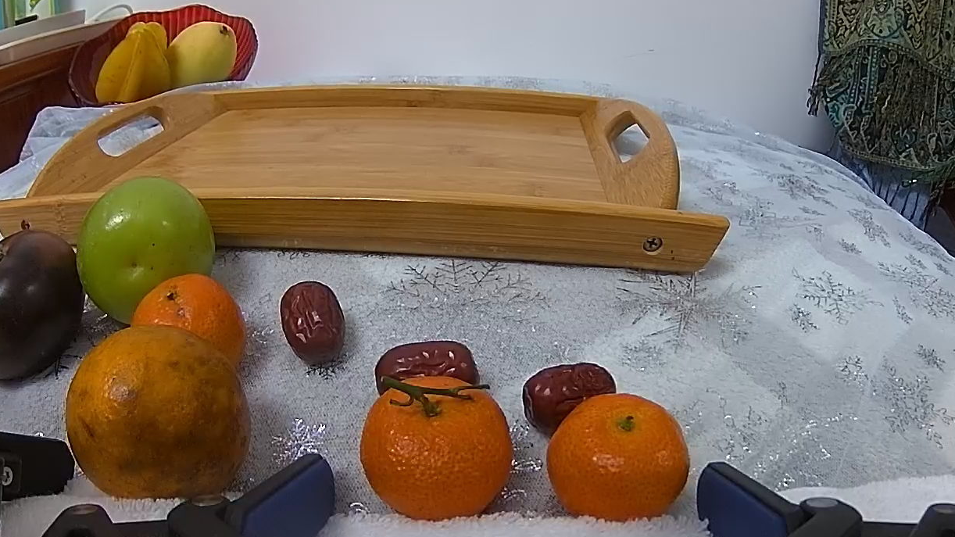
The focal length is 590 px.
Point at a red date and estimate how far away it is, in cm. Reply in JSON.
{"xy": [556, 388], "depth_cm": 16.8}
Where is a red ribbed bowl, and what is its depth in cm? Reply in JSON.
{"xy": [83, 74], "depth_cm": 44.8}
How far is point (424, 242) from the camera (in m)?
0.239
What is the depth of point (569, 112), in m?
0.444
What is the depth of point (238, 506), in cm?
9.1
